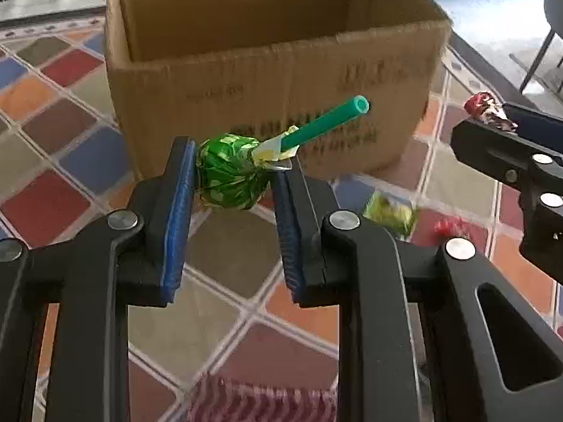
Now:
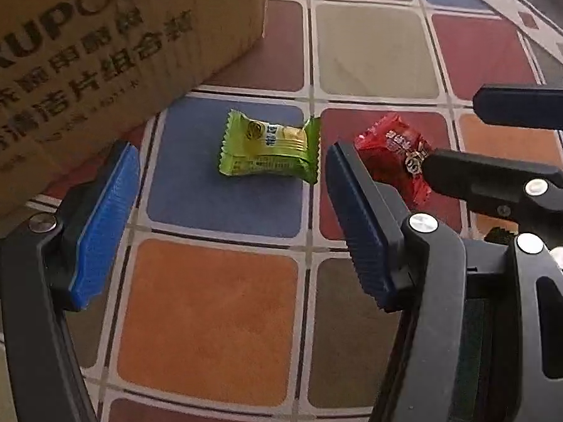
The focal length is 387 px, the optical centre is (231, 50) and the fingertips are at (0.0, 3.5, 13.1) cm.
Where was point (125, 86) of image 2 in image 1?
[333, 158]
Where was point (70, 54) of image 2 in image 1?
[324, 132]
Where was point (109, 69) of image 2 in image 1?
[332, 146]
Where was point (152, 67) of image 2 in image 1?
[349, 153]
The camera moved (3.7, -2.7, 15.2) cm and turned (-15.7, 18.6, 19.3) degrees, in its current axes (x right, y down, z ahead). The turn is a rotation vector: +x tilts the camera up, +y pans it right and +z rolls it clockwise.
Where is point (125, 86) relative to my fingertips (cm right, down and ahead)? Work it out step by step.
In image 1: (333, 158)
Lens distortion: too large to triangulate
Estimated depth ≈ 15.8 cm
Right of the camera = (x - centre x) * depth / focal length = (125 - 231) * 15.8 / 387 = -4.3 cm
Down from the camera = (y - centre y) * depth / focal length = (86 - 50) * 15.8 / 387 = 1.5 cm
From the fingertips = (right, down, depth) - fingertips = (-4.3, 1.5, 15.8) - (0.0, 3.5, 13.1) = (-4.3, -2.0, 2.7) cm
Would the fingertips close on that exact spot? no
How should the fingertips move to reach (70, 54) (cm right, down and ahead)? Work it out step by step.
In image 1: (324, 132)
Lens distortion: too large to triangulate
Estimated depth ≈ 12.5 cm
Right of the camera ≈ -5.5 cm
Down from the camera ≈ 0.1 cm
From the fingertips = (right, down, depth) - fingertips = (-5.5, 0.1, 12.5) - (0.0, 3.5, 13.1) = (-5.5, -3.4, -0.6) cm
Would the fingertips close on that exact spot? no
